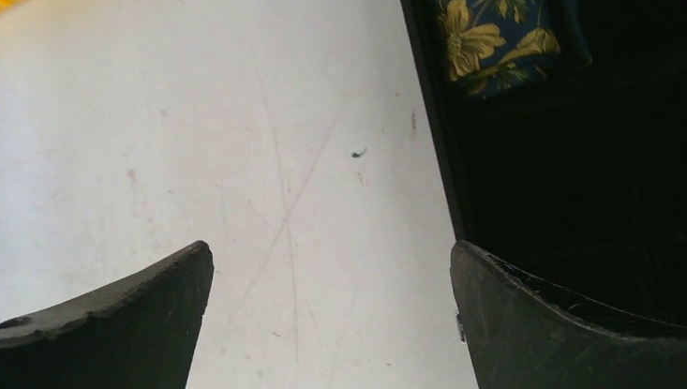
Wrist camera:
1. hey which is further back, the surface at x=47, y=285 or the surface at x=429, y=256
The surface at x=47, y=285, it's more distant.
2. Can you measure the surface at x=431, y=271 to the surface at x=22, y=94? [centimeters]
Approximately 51.0 cm.
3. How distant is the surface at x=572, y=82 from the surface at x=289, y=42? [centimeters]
Estimated: 21.3 cm.
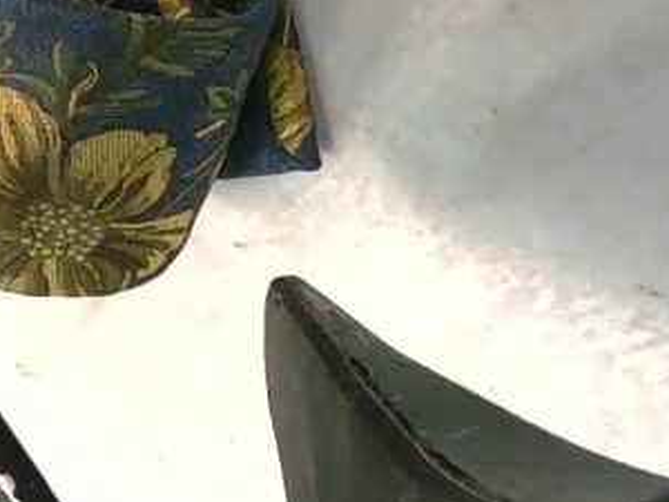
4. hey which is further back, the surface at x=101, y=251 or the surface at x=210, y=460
The surface at x=210, y=460, it's more distant.
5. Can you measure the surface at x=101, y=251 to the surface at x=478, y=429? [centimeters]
Approximately 7.5 cm.
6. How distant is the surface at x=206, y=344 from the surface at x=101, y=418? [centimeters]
Estimated: 4.8 cm.
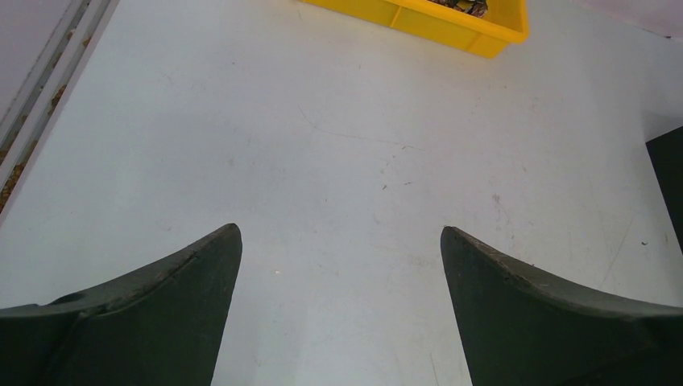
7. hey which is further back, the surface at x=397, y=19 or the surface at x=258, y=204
The surface at x=397, y=19, it's more distant.
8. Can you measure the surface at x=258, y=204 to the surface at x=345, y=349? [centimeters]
Approximately 17.1 cm.
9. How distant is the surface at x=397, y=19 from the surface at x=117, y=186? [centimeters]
Estimated: 40.5 cm.
